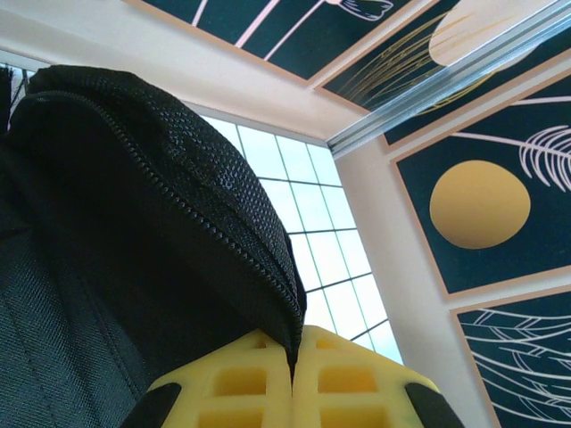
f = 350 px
The spot at pixel (173, 382) sits 64 millimetres from the camera.
Between the spot at pixel (192, 305) and the spot at pixel (243, 345), the distance is 26 millimetres.
The range from the camera to the spot at pixel (243, 345) is 79 millimetres.
Seen from the camera, the spot at pixel (491, 377) lies at a depth of 684 millimetres.
The range from the camera to the spot at pixel (192, 305) is 99 millimetres.
